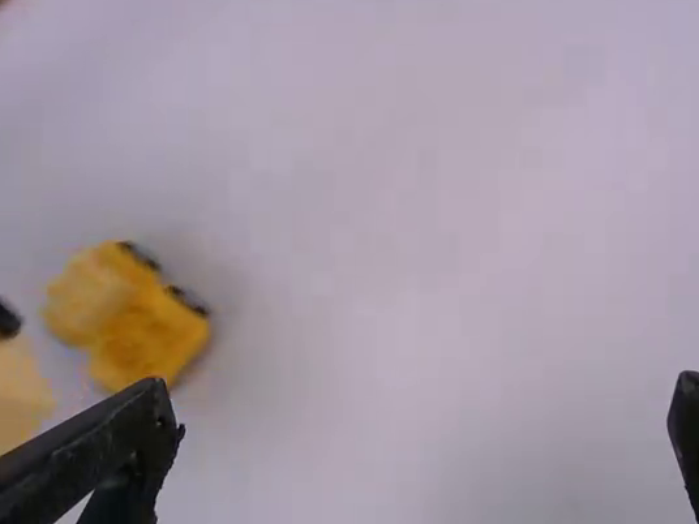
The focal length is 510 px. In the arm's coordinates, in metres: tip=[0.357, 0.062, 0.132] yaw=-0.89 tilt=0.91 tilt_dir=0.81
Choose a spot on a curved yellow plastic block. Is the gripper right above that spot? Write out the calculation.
Curved yellow plastic block: at (102, 279)
Where the gripper would land: (481, 439)
Gap right in the image ≈ -0.198 m
Gap up in the image ≈ 0.079 m
Image right, in the arm's axes = (cos(yaw), sin(yaw)) = (cos(-0.89), sin(-0.89)) = (0.629, -0.777)
Image up, in the arm's axes = (-sin(yaw), cos(yaw)) = (0.777, 0.629)
Move = gap right * image right + gap up * image up = -0.198 * (0.629, -0.777) + 0.079 * (0.777, 0.629) = (-0.063, 0.204) m
Goal = tip + move = (0.357, 0.062) + (-0.063, 0.204) = (0.294, 0.266) m
Distance to move = sqrt((-0.063)^2 + 0.204^2) = 0.214 m
Lined up (within 0.02 m)? 0.214 >= 0.02, so no
